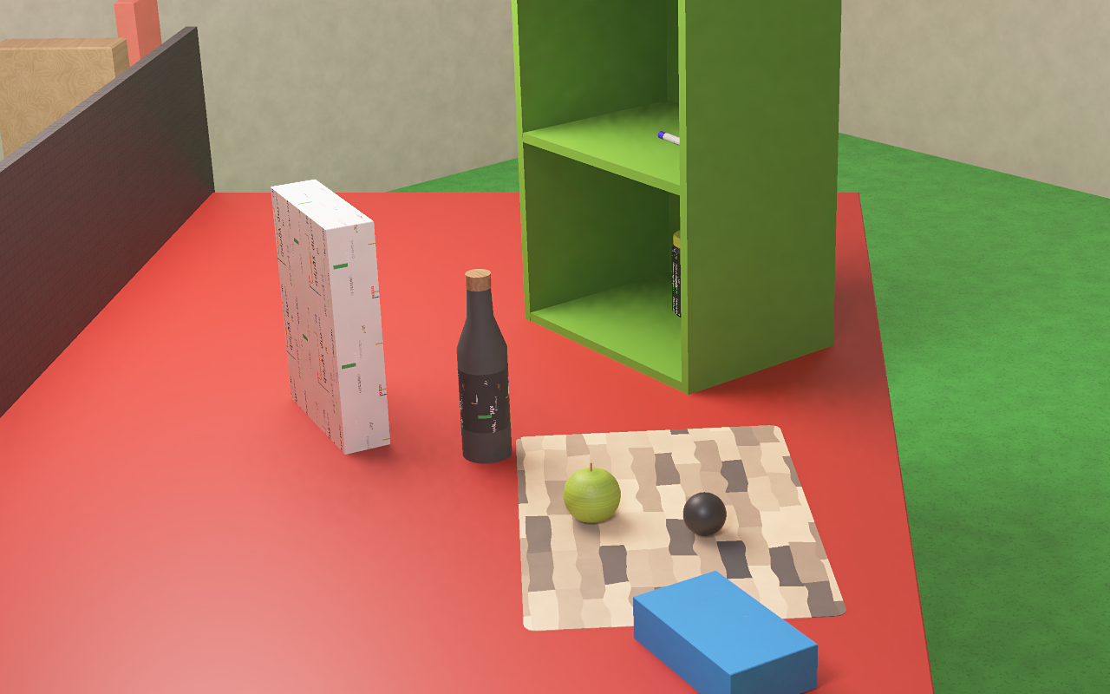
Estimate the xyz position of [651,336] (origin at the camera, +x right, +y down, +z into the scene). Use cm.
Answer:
(13.3, -1.5, 251.7)

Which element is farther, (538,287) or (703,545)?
(538,287)

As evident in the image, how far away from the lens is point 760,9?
224.4 centimetres

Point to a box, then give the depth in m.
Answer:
(331, 314), 2.161 m

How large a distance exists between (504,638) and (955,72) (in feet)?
14.050

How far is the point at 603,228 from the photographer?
265.4 cm

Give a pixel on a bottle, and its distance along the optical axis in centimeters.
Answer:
(483, 376), 214.6 centimeters

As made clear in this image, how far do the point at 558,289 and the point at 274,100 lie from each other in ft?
9.610

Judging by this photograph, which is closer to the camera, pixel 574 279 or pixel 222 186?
pixel 574 279

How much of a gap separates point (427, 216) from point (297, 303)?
2.758ft

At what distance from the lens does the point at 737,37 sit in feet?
7.331

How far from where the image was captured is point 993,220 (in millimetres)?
5252

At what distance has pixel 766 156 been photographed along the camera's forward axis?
2.320 m

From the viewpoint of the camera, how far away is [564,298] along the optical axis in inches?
104.25

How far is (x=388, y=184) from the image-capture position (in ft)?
18.759

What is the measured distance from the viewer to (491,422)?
7.116ft

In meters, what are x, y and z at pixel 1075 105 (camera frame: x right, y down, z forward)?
(1.540, -0.714, 5.413)

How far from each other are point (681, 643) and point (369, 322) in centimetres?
65.0

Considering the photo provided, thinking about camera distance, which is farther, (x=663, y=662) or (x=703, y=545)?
(x=703, y=545)
